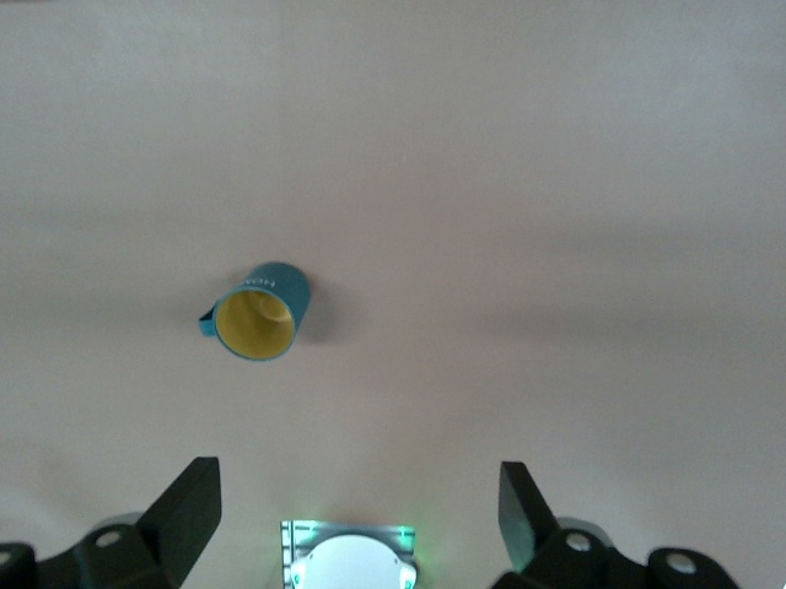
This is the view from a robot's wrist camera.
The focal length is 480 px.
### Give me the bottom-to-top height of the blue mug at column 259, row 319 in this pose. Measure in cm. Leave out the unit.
9.4

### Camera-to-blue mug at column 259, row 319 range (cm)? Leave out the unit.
55.8

